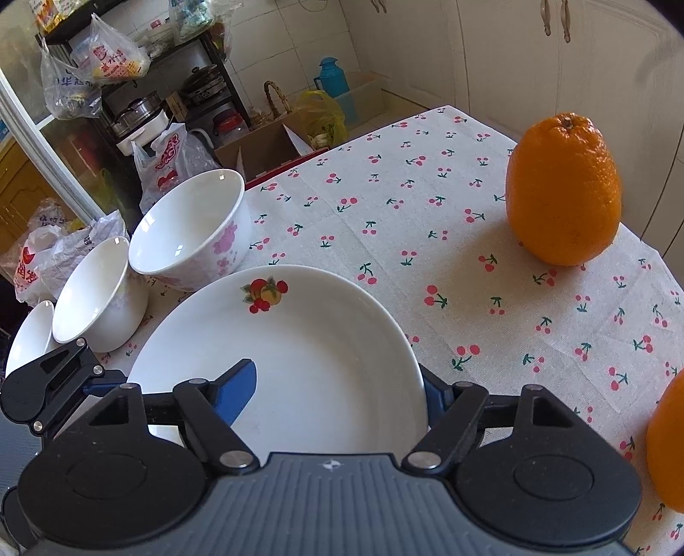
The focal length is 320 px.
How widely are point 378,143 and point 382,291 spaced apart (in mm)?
179

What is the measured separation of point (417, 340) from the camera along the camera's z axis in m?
0.176

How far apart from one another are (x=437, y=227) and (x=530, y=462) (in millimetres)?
190

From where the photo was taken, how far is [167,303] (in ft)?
0.830

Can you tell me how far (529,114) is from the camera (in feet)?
2.345

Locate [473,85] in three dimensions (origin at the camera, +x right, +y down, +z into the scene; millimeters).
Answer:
(492, -727, 857)

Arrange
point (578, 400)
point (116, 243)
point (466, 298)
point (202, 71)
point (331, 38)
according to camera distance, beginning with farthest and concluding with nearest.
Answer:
point (331, 38)
point (202, 71)
point (116, 243)
point (466, 298)
point (578, 400)

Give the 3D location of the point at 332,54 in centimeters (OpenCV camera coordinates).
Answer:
(0.3, -129.3, 136.2)

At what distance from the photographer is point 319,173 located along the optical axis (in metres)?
0.291

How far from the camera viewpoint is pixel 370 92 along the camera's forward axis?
1.360 m

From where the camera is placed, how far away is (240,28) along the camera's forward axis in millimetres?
1099

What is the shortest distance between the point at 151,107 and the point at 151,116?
0.048 meters

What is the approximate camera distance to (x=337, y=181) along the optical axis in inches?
10.85

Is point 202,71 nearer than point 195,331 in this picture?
No

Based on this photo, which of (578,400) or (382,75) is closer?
(578,400)

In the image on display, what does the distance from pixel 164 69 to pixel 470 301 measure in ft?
5.506

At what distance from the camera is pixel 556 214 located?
13.8 centimetres

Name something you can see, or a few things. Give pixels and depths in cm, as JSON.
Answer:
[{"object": "cherry-print cloth", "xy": [406, 214], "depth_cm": 23.0}]
